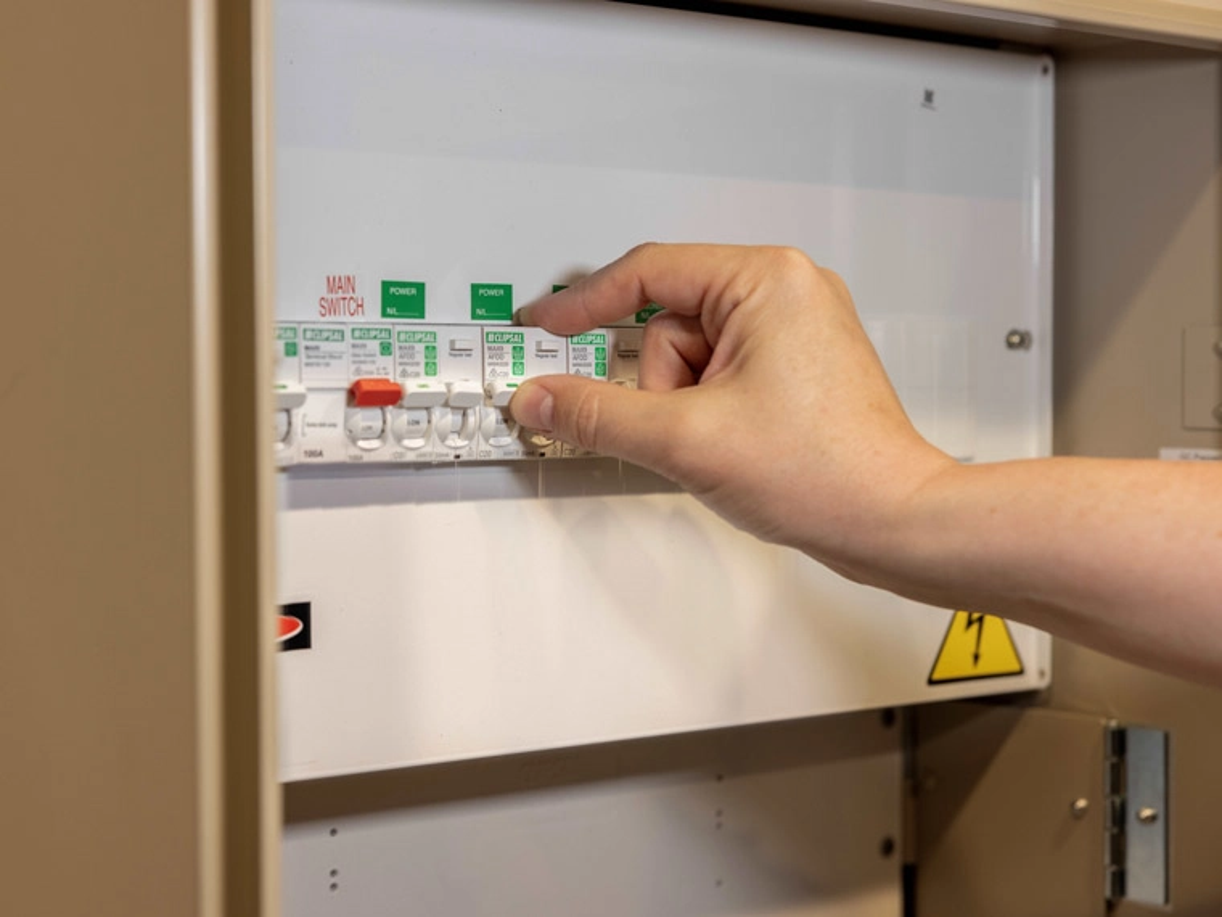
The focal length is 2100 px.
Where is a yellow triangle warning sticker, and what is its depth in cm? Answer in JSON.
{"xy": [975, 650], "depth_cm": 97.6}
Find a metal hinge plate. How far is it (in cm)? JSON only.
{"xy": [1135, 814], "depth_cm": 96.8}
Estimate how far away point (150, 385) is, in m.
0.641
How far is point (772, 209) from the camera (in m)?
0.900
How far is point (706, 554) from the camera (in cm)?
89.8
